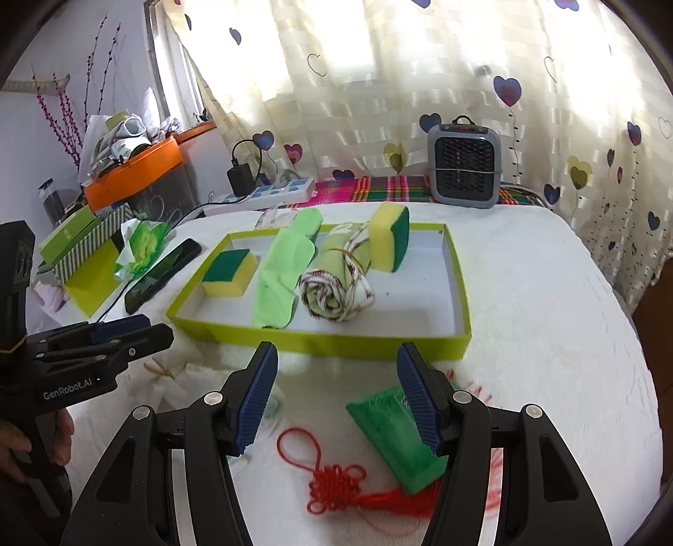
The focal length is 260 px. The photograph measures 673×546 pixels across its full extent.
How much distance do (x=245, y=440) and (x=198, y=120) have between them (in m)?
0.768

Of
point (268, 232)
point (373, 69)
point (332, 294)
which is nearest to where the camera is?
point (332, 294)

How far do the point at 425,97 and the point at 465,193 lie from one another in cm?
20.2

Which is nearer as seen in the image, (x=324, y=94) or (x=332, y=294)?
(x=332, y=294)

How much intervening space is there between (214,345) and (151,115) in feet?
2.080

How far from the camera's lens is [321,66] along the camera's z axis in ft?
1.151

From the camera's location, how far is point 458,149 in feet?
1.027

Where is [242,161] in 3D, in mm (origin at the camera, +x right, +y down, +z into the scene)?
(-205, -268, 504)

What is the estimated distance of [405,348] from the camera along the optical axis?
4.18 inches

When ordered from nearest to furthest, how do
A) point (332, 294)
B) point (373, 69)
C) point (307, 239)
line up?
point (332, 294) < point (307, 239) < point (373, 69)

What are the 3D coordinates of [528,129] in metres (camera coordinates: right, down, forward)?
(0.379, -0.298, 0.330)

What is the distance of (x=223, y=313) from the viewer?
258 millimetres

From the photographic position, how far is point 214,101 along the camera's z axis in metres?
0.418

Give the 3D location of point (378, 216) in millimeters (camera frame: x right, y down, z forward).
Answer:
(42, -63, 238)

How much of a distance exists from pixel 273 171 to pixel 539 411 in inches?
23.51

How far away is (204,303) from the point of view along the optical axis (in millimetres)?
274

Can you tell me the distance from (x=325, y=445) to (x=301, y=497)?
0.137ft

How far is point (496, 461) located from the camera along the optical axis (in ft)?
0.363

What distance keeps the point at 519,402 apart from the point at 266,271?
0.836 ft

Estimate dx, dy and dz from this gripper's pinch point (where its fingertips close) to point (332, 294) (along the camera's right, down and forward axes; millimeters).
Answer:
(-2, -26, 76)

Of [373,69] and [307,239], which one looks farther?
[373,69]

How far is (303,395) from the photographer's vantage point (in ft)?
0.595

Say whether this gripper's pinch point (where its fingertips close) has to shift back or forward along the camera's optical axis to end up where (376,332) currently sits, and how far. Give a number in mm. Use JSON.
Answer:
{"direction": "forward", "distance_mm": 81}

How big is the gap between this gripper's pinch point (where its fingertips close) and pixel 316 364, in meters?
0.079

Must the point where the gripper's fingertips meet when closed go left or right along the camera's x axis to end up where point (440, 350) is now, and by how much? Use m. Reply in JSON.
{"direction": "right", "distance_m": 0.074}

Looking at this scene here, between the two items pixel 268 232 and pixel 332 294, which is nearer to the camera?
pixel 332 294

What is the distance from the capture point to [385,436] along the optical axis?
0.133m
